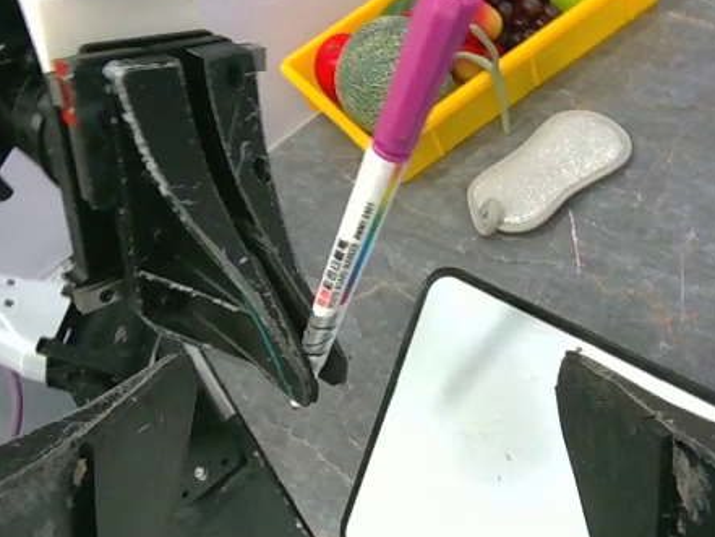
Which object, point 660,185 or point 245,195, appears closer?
point 245,195

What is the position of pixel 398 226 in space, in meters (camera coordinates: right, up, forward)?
(0.040, 0.040, 0.615)

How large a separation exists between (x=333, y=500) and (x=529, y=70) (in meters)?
0.443

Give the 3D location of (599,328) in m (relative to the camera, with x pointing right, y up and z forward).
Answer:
(0.183, -0.045, 0.471)

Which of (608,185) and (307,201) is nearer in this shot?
(608,185)

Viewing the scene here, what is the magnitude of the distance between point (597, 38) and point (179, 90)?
1.866ft

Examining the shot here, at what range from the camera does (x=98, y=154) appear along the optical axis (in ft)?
0.686

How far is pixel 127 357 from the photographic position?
0.470 meters

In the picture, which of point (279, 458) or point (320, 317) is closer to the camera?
point (320, 317)

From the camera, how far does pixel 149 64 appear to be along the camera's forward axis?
199 mm

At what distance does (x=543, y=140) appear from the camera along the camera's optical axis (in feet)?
1.920

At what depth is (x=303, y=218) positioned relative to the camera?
67.5cm

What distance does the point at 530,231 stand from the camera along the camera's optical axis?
0.550 metres

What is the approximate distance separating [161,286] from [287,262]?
53mm

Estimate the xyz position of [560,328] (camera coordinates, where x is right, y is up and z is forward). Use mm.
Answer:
(104, -31, 322)

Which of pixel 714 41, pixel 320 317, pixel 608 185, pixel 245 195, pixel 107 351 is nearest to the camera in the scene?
pixel 320 317

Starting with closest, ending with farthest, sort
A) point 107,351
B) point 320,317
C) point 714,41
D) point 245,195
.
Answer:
point 320,317
point 245,195
point 107,351
point 714,41

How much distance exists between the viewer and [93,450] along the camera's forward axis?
0.326 feet

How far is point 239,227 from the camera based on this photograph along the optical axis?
0.231 meters

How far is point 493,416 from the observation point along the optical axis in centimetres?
34.6

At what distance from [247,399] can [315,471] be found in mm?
103

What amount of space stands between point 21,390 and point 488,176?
53.0 cm

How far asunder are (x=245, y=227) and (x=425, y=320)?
0.181 m
